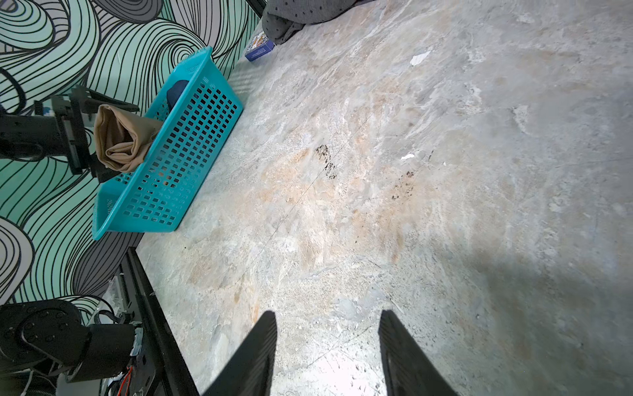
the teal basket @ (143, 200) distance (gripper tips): 40.4 cm.
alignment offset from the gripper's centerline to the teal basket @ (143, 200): Left by 29.6 cm / down by 8.2 cm.
